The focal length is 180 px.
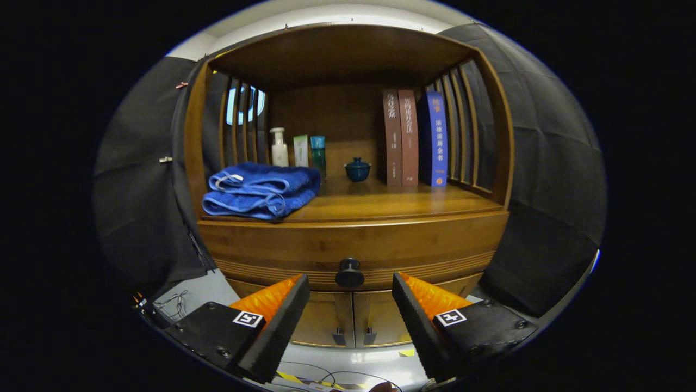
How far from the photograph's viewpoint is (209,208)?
23.3cm

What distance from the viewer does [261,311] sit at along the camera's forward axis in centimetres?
7.9

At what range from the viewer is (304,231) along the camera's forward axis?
220 millimetres

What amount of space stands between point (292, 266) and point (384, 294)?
0.528 feet

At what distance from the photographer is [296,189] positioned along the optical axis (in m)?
0.269

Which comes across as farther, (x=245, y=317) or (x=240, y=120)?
(x=240, y=120)

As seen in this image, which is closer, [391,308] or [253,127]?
[391,308]

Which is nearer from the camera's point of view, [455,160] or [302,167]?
[302,167]

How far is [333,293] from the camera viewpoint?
0.260 m

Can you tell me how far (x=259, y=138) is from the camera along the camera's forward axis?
1.513 feet

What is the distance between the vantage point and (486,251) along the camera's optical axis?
0.238m

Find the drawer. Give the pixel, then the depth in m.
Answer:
(353, 248), 0.231 m

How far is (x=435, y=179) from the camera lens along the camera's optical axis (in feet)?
1.245

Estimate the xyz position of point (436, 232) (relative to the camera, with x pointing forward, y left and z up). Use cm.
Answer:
(22.4, -11.5, -4.6)

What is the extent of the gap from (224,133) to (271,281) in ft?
1.152

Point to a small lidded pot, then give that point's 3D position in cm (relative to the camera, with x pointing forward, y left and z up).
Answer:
[358,169], at (43.0, -1.3, 9.5)

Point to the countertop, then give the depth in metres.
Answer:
(391,206), 0.267 metres

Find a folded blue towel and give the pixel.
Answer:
(261,190)

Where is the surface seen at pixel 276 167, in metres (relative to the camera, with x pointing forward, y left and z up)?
(0.330, 0.154, 0.083)

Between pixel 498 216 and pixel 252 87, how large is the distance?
0.686m

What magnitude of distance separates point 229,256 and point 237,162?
24.2cm
